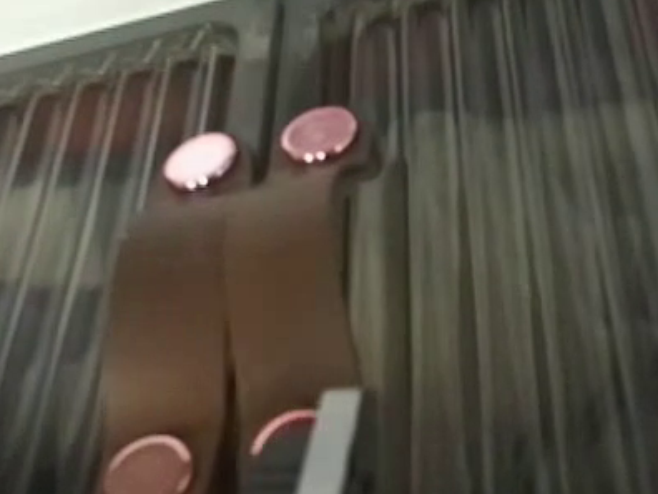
**Question:** What's the camera depth reading for the spot at 491,388? Answer in cm. Reply in plain English.
**Answer:** Around 20.0cm.

**Question:** Where along the depth axis is the spot at 509,34, counting from the camera? Answer in cm. Reply in plain English.
**Answer:** 26.3cm from the camera.

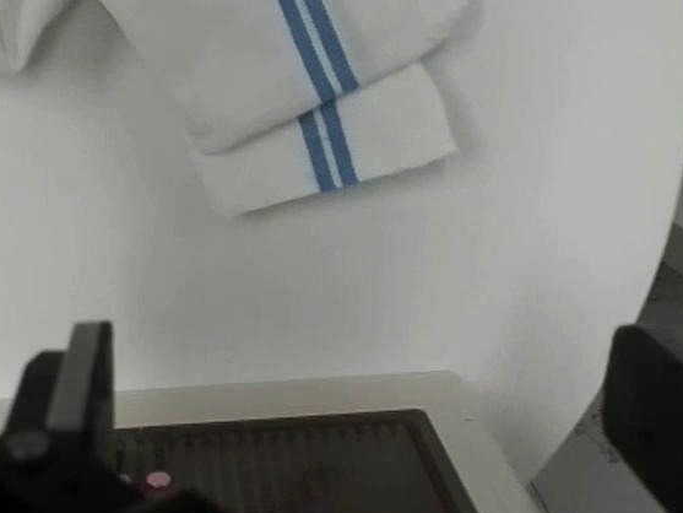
**Question:** What's the camera depth reading for the spot at 671,486? Answer in cm. Reply in plain English.
**Answer:** Around 14.9cm.

**Question:** Where along the depth axis is the spot at 259,293, counting from the camera? Answer in cm. Reply in plain English.
**Answer:** 64.2cm from the camera.

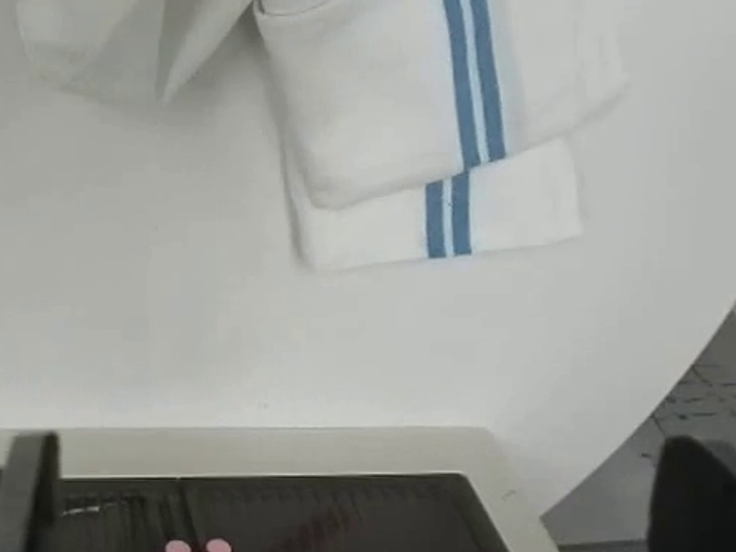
**Question:** What's the camera depth reading for the spot at 139,129? Answer in cm. Reply in plain English.
**Answer:** Around 58.2cm.

**Question:** Where along the depth axis is the spot at 275,77, counting from the camera? Answer in cm. Reply in plain English.
**Answer:** 53.8cm from the camera.

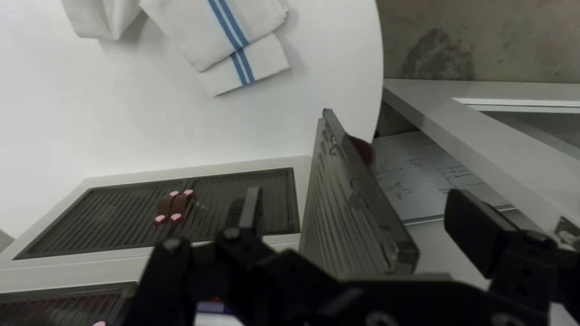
**Question:** What's the camera depth reading for the spot at 292,280? Answer in cm. Reply in plain English.
**Answer:** Around 8.8cm.

**Question:** Where along the depth axis is the spot at 494,16, counting from the camera? Answer in cm. Reply in plain English.
**Answer:** 130.9cm from the camera.

